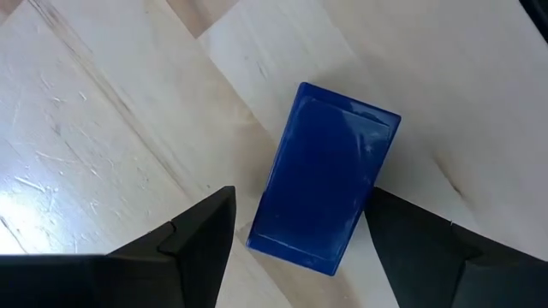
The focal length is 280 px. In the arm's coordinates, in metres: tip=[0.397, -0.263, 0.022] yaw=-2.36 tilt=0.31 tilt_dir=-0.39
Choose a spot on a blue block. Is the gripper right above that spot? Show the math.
Blue block: at (326, 178)
Going straight down, the gripper lands at: (301, 204)
Gap right in the image ≈ 0.008 m
Gap up in the image ≈ 0.013 m
Image right, in the arm's axes = (cos(yaw), sin(yaw)) = (cos(-2.36), sin(-2.36)) = (-0.710, -0.704)
Image up, in the arm's axes = (-sin(yaw), cos(yaw)) = (0.704, -0.710)
Move = gap right × image right + gap up × image up = 0.008 × (-0.710, -0.704) + 0.013 × (0.704, -0.710) = (0.003, -0.015) m
New position = tip + move = (0.397, -0.263) + (0.003, -0.015) = (0.400, -0.278) m
Distance to move = √(0.003² + (-0.015)²) = 0.015 m
Lined up (within 0.02 m)? 0.015 < 0.02, so yes
